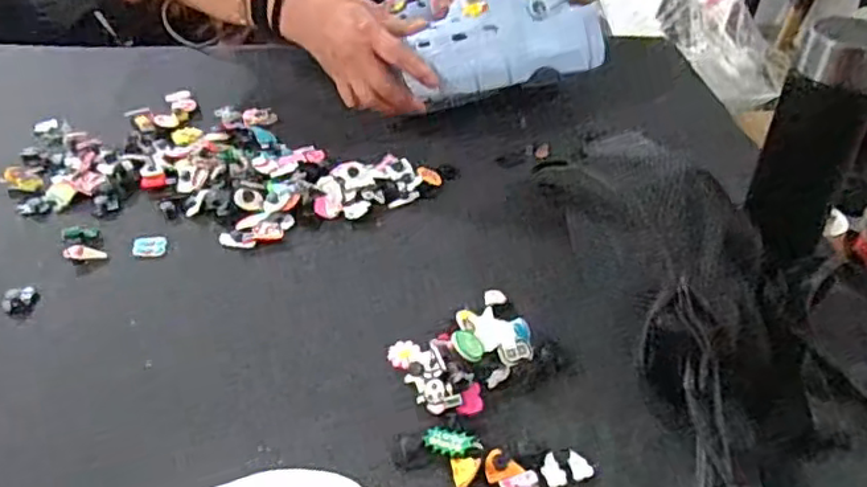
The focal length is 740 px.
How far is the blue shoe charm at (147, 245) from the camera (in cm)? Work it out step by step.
Opposite edges: (132, 247), (168, 247)
Real size ≈ 3.1 cm
Apparent size = 168 − 132 = 36 px
Distance from the camera = focal length × real size ÷ apparent size = 740 × 3.1 ÷ 36 = 63.7 cm
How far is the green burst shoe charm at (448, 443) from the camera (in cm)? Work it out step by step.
Opposite edges: (421, 436), (482, 450)
Real size ≈ 4.1 cm
Apparent size = √((482 − 421)² + (450 − 436)²) = 63 px
Distance from the camera = focal length × real size ÷ apparent size = 740 × 4.1 ÷ 63 = 48.2 cm
